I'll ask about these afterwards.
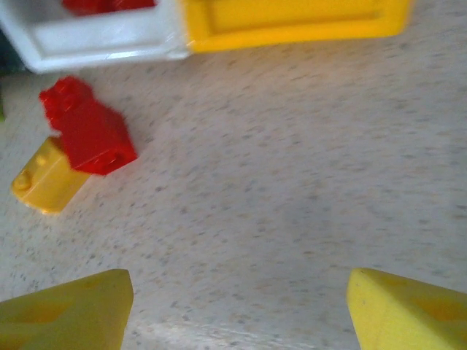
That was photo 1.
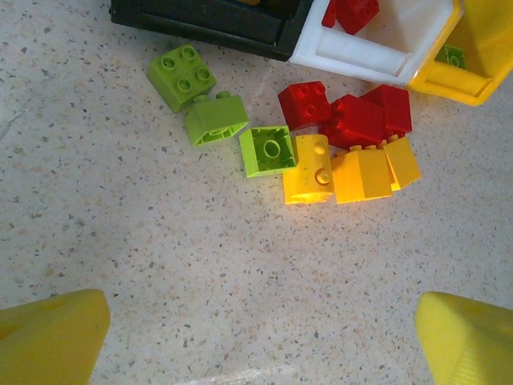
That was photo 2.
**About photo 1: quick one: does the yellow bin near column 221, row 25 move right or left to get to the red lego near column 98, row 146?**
Left.

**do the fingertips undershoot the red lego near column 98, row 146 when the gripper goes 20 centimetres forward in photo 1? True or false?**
False.

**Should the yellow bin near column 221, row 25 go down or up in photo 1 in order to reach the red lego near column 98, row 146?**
Down.

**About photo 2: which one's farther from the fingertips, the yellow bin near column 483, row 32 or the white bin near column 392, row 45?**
The yellow bin.

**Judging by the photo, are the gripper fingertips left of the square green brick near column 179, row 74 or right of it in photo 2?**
Right.

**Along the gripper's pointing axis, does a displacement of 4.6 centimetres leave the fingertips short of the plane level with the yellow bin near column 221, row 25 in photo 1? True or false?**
True.

